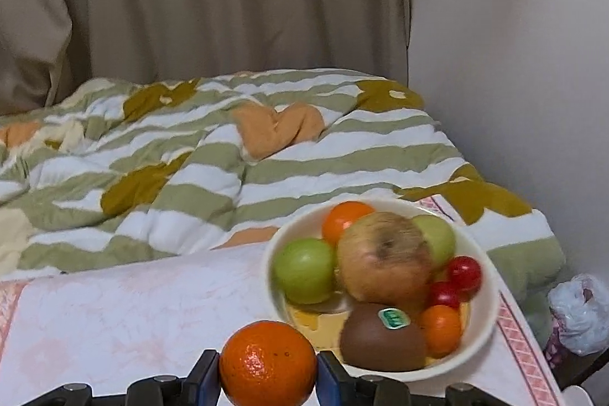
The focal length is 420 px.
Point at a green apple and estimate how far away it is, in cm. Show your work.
Position in the image: (307, 271)
Endpoints: (302, 238), (304, 305)
Span in the image = √((304 - 302)² + (305 - 238)²) = 67 px
Real span ≈ 5.3 cm
Distance from the camera = focal length · real span / span in the image = 420 · 5.3 / 67 = 33.2 cm
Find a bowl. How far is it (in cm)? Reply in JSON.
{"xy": [489, 310], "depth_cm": 29.3}
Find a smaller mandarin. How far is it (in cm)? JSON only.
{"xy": [268, 377], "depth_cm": 12.6}
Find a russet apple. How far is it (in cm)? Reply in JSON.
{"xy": [387, 257], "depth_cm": 28.0}
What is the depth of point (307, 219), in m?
0.380
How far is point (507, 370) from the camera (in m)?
0.282
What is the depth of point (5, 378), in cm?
30.9
